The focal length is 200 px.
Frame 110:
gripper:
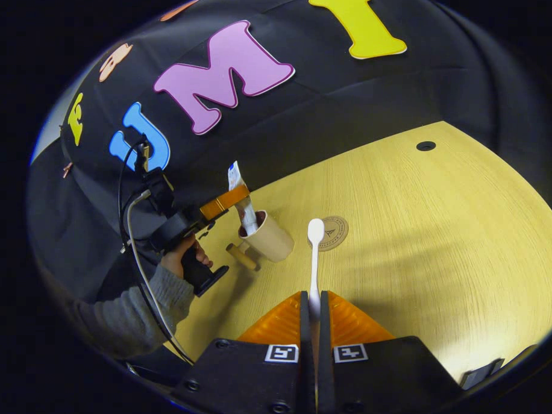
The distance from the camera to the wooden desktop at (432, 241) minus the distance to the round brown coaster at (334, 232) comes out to -149 millimetres.
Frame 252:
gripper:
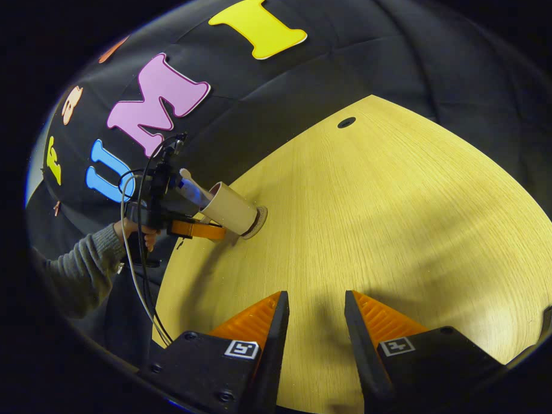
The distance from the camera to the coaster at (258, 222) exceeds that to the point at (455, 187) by 246 millimetres.
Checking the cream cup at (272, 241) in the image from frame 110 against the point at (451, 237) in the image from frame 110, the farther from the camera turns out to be the cream cup at (272, 241) in the image from frame 110.
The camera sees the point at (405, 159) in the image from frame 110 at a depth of 383 millimetres.
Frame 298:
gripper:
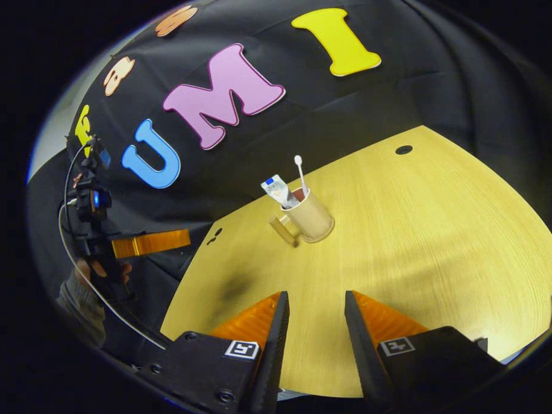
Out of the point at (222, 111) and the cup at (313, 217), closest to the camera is the cup at (313, 217).
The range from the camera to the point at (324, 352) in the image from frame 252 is 136 millimetres.
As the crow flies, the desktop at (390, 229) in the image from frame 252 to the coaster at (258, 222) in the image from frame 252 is 261 millimetres.
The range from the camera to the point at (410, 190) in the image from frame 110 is 312 millimetres.
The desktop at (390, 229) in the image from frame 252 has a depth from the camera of 182 millimetres.
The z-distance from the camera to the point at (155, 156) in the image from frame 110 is 618 millimetres.
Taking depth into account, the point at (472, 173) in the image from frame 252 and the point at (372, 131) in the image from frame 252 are 239 millimetres apart.
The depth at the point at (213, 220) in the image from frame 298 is 990 millimetres.
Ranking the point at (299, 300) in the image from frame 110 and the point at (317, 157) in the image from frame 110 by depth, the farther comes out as the point at (317, 157) in the image from frame 110.
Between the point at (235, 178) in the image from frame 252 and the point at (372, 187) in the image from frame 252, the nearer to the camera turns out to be the point at (372, 187) in the image from frame 252.
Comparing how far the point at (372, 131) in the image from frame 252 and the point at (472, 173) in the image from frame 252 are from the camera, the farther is the point at (372, 131) in the image from frame 252.
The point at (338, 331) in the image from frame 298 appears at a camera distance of 216 millimetres.
